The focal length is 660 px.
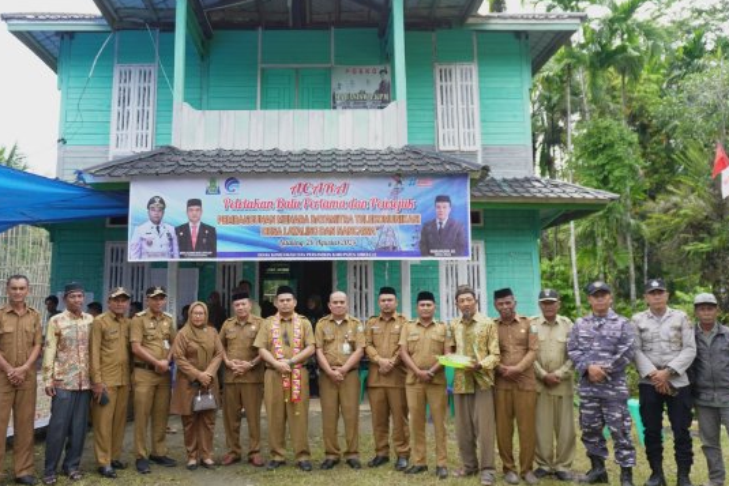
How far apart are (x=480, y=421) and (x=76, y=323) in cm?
363

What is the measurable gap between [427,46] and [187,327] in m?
6.85

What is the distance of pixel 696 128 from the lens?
17.7 meters

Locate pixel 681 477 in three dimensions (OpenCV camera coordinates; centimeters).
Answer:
(259, 191, 562)

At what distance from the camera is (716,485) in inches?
222

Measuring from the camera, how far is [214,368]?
6.15 metres

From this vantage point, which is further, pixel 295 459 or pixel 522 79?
pixel 522 79

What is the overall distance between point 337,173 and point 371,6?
381 cm

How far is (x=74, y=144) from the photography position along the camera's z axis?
10.5 m

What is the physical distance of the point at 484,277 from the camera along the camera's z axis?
34.5ft

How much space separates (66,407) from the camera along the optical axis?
223 inches

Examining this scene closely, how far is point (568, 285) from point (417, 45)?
11250mm

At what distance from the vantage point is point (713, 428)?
18.6 ft

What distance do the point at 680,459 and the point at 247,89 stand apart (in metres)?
8.08

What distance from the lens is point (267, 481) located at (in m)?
5.69

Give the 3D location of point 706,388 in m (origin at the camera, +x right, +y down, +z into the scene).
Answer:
(2.80, 1.19, 5.64)

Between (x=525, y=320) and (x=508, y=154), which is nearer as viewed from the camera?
(x=525, y=320)

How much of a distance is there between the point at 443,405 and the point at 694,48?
72.6 feet

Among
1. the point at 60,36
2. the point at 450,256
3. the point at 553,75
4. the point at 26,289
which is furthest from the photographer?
the point at 553,75

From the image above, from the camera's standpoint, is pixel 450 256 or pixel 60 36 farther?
pixel 60 36

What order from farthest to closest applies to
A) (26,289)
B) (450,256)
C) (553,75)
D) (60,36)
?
(553,75) > (60,36) > (450,256) > (26,289)

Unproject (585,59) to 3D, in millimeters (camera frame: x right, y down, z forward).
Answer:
(5784, -4835, 17557)

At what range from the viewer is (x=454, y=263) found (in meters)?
10.5
